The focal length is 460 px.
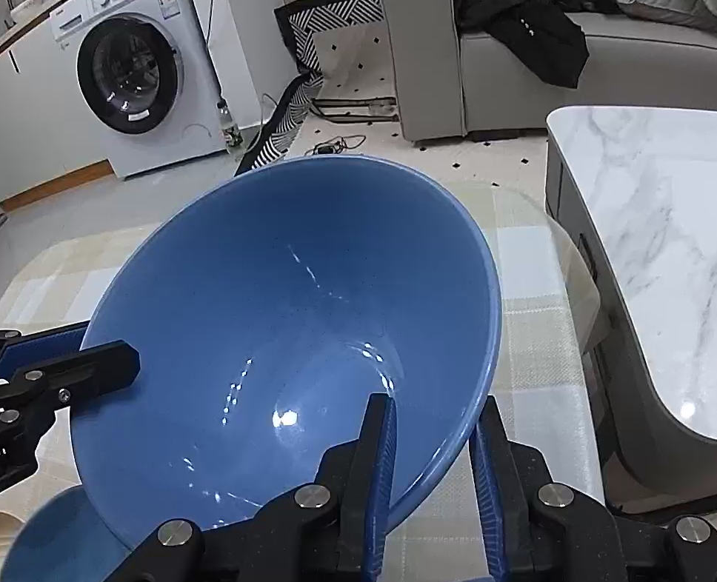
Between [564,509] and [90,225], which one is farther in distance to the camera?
[90,225]

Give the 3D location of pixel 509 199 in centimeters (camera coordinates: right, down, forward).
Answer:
(13.4, -8.3, 38.8)

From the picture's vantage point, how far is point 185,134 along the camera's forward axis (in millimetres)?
1661

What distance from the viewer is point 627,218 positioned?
466mm

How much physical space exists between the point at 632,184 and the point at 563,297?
12.80 inches

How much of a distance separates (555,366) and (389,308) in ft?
0.434

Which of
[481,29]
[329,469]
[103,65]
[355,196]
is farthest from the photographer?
[103,65]

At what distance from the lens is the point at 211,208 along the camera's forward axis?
8.46 inches

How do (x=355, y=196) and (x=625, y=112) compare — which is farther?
(x=625, y=112)

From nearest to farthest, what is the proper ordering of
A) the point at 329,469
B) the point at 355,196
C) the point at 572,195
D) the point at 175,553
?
1. the point at 175,553
2. the point at 329,469
3. the point at 355,196
4. the point at 572,195

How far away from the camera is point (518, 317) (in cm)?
29.9

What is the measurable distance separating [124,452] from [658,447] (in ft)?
1.369

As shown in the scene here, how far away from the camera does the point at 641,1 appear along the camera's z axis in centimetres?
99.3

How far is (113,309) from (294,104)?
5.962ft

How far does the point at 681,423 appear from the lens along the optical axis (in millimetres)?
293

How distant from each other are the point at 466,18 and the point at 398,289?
46.22 inches

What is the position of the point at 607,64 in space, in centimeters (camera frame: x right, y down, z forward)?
(67.6, -65.3, 102.7)

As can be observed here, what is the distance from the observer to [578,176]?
54.0cm

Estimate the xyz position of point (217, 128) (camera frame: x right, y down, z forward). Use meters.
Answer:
(-0.565, -0.624, 1.632)

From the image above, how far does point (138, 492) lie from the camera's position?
6.03 inches

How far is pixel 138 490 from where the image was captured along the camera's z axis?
154 mm

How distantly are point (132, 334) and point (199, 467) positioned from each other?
0.224ft

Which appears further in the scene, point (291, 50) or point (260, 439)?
point (291, 50)
